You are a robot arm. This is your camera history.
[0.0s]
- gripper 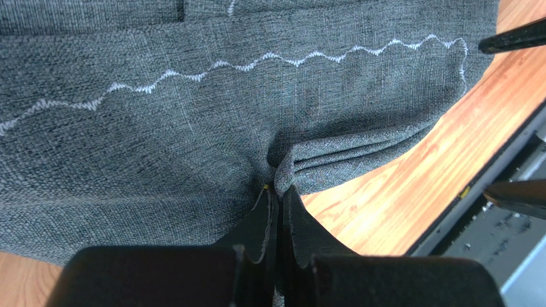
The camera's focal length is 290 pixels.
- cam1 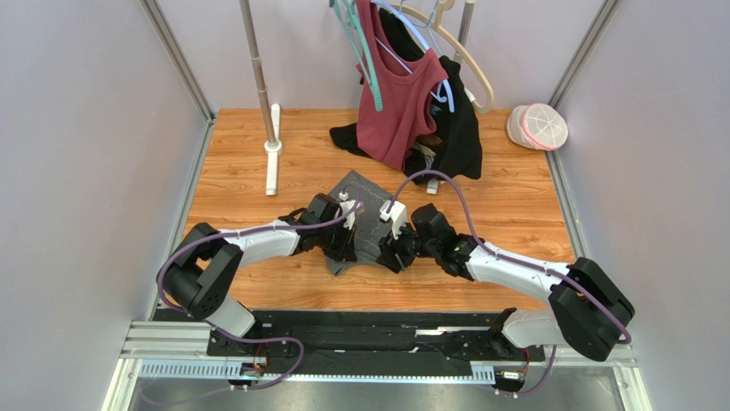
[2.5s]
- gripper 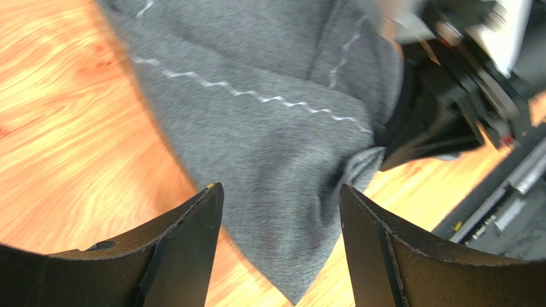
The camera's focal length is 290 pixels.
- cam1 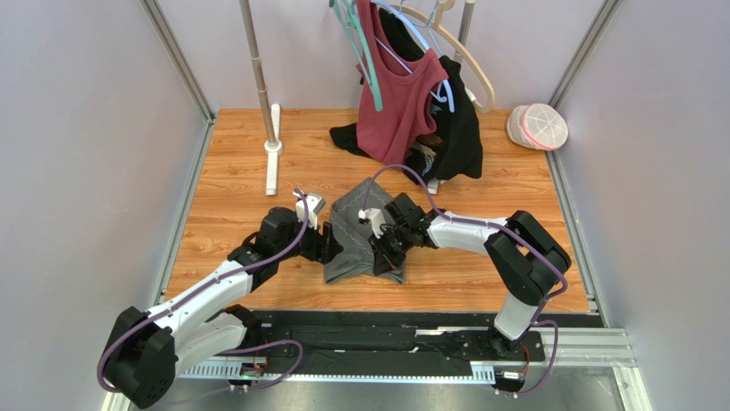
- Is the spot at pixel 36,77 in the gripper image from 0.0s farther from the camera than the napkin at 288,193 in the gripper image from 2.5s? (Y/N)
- N
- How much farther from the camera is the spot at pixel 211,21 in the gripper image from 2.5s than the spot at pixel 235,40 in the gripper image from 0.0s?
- 4.2 in
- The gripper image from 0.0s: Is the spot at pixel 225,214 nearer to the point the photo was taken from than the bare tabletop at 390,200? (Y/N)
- Y
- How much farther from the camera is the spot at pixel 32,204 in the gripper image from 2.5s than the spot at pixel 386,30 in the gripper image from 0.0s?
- 1.4 in
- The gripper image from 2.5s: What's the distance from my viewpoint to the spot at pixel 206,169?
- around 8.5 in
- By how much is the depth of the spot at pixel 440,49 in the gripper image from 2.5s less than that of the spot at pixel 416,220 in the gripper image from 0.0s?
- 2.5 in
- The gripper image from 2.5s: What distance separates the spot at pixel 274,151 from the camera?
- around 8.9 in
